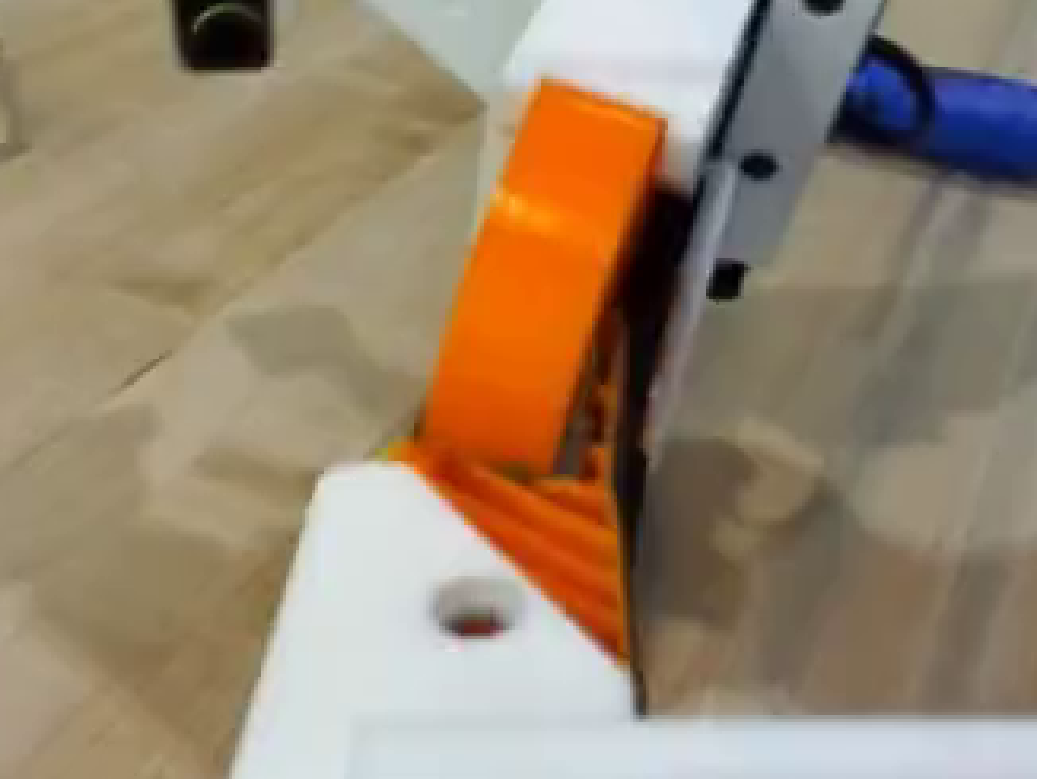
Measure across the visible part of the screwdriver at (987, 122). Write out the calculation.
True size ~ 4.5 cm
Opposite edges: (978, 171), (996, 78)
Size in the image = sqrt((996 - 978)**2 + (171 - 78)**2) = 95 px
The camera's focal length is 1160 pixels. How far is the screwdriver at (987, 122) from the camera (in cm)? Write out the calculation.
Distance = focal length * true size / size in the image = 1160 * 4.5 / 95 = 54.9 cm
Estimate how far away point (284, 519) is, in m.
0.36
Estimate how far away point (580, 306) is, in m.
0.13
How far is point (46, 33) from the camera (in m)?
0.61
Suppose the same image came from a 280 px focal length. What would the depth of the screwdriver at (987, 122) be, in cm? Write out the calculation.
Distance = focal length * true size / size in the image = 280 * 4.5 / 95 = 13.3 cm
